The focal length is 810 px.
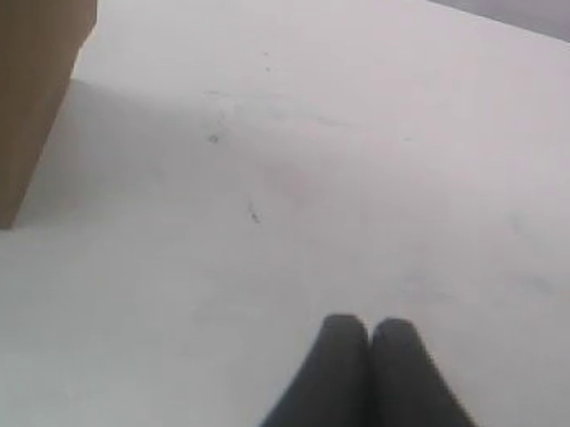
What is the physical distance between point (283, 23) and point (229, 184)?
218 millimetres

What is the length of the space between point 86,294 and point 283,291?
86 mm

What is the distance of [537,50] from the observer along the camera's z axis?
0.669m

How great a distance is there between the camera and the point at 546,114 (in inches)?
22.71

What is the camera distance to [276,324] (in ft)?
1.200

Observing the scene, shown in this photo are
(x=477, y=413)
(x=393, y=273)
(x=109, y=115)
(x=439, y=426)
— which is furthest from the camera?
(x=109, y=115)

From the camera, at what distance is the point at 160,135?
1.528 ft

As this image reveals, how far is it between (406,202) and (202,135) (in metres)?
0.124

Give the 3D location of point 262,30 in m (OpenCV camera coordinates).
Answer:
(-0.017, -0.136, 0.599)

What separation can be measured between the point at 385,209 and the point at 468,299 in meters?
0.075

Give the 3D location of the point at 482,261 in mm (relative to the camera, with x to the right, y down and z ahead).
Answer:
(105, 26, 426)

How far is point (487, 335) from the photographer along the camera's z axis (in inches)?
15.03

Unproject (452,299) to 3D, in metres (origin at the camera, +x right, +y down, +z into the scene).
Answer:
(0.083, 0.043, 0.397)

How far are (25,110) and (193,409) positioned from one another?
0.144 m

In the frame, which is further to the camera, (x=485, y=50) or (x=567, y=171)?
(x=485, y=50)

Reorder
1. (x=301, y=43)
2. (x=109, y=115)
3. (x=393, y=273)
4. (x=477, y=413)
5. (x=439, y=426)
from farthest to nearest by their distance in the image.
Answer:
(x=301, y=43) > (x=109, y=115) > (x=393, y=273) > (x=477, y=413) > (x=439, y=426)

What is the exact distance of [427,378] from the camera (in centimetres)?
9.7

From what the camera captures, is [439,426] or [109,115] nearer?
[439,426]

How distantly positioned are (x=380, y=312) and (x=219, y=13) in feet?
1.032

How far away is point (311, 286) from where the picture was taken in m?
0.388

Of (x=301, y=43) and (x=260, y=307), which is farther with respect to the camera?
(x=301, y=43)

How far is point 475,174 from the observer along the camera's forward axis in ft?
1.614

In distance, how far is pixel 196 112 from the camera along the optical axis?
49.3 cm
